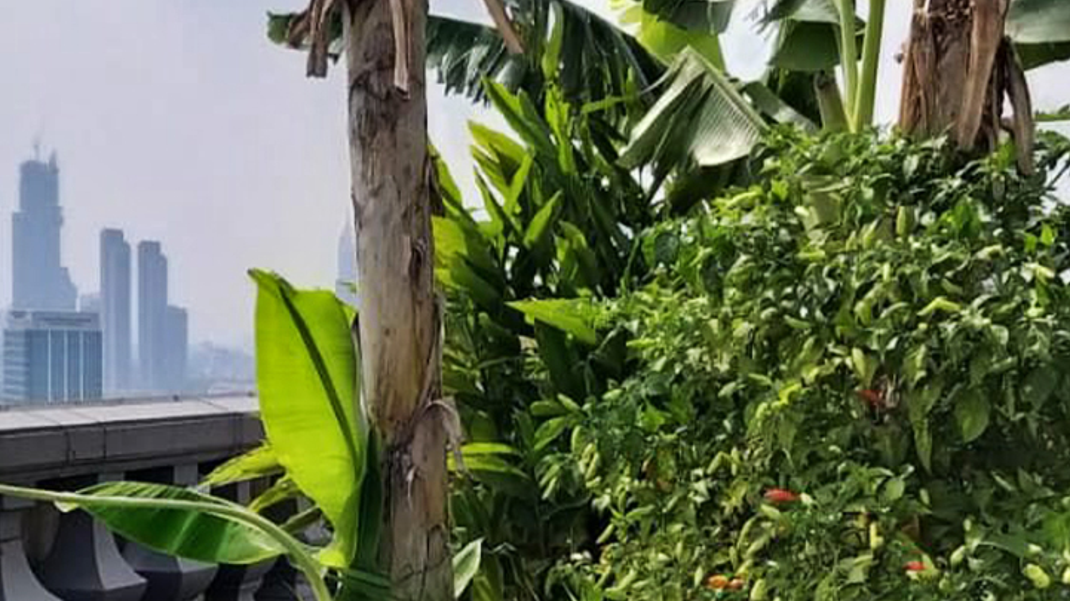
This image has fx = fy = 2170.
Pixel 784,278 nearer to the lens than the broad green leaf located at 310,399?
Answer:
Yes
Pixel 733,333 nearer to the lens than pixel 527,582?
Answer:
Yes
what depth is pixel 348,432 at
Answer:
13.4ft
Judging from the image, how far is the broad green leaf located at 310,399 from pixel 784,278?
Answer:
3.3ft
